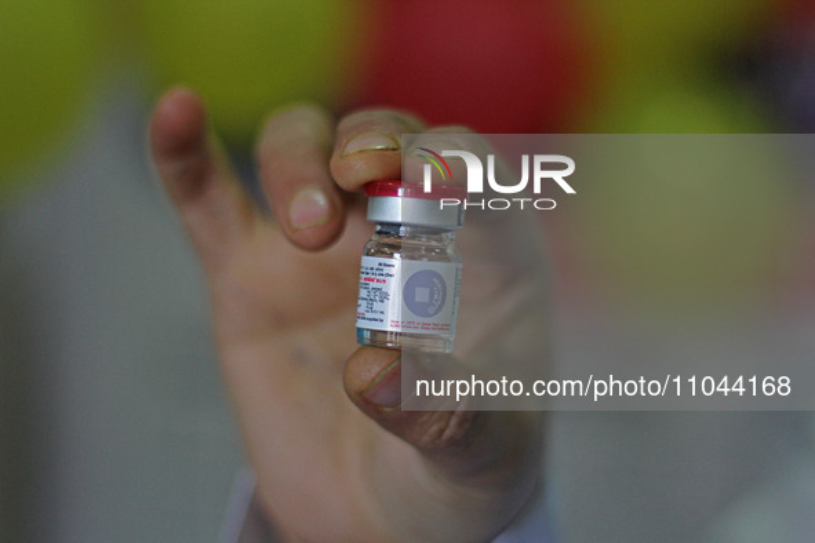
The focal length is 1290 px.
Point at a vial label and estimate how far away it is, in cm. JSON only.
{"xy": [408, 295], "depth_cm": 29.3}
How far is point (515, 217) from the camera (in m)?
0.328
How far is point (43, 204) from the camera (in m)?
0.343
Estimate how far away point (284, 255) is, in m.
0.336
